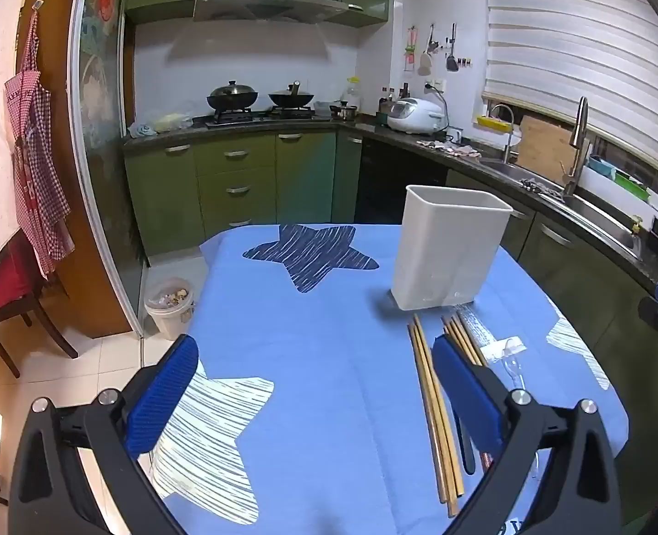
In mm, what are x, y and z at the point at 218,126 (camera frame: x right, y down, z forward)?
(-618, -793, 1357)

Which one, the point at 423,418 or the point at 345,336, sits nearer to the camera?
the point at 423,418

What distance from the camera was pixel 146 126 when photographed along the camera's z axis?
1249 millimetres

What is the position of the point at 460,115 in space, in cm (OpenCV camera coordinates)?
(80.1, -90.1, 138.4)

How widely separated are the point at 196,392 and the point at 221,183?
145.9cm

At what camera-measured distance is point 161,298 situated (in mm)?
1130

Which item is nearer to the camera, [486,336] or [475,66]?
[486,336]

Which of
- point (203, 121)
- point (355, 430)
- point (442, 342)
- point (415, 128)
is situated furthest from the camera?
point (203, 121)

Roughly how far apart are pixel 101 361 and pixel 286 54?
2285 mm

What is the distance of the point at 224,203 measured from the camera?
156.4 cm

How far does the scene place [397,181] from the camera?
4.204ft

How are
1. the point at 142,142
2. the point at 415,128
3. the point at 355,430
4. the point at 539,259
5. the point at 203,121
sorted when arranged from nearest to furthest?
the point at 355,430 → the point at 539,259 → the point at 142,142 → the point at 415,128 → the point at 203,121

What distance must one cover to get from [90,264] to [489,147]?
1989 mm

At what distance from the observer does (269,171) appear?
5.208ft

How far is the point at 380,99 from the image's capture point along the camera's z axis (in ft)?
5.621

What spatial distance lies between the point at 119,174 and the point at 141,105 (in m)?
0.695

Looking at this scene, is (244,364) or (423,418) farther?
(244,364)

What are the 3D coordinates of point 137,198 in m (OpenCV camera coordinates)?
(-1.058, -0.377, 1.272)

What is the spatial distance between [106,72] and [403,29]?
1928 mm

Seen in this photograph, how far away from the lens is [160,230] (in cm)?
144.9

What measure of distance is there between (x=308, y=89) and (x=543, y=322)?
7.168 feet

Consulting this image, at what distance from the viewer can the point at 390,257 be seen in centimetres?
49.1

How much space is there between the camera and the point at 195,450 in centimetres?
19.6
